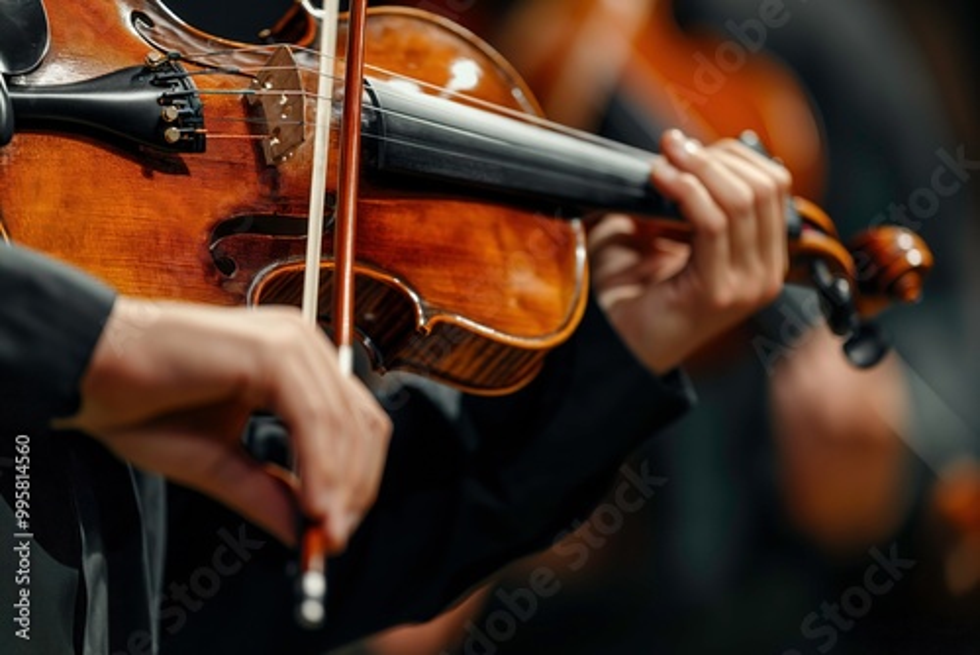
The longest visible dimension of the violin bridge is 0.04 metres.
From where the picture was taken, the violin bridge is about 0.81 metres away.
